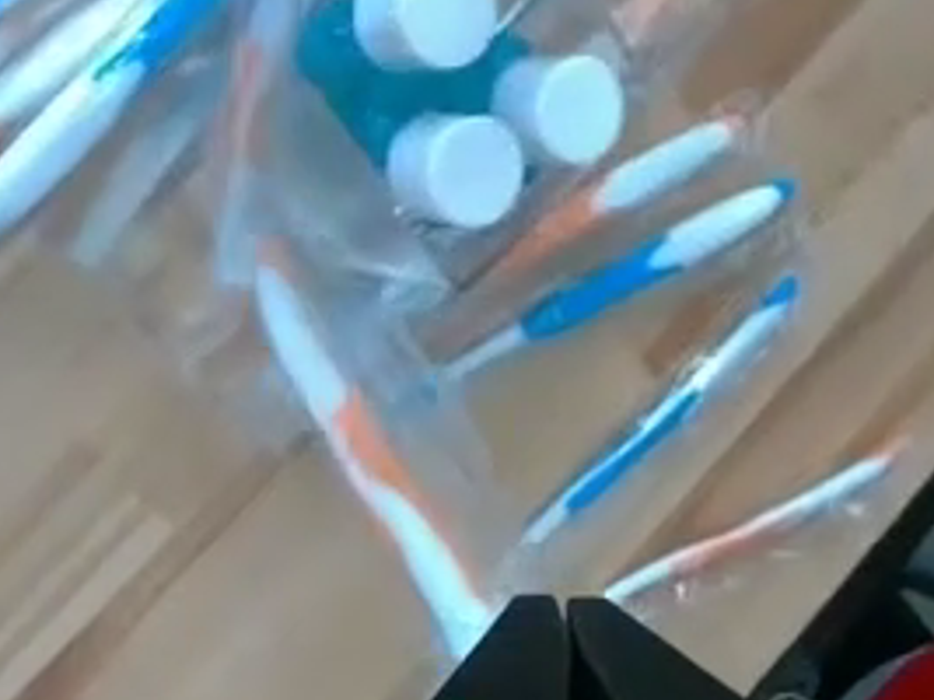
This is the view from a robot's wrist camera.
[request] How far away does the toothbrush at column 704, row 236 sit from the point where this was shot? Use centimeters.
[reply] The toothbrush at column 704, row 236 sits about 38.2 centimeters away.
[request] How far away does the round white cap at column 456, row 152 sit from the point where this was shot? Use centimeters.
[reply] The round white cap at column 456, row 152 sits about 23.3 centimeters away.
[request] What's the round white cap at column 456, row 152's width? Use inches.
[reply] That'd be about 1.1 inches.
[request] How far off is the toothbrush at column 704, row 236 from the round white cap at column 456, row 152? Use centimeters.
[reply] That's roughly 17.2 centimeters.
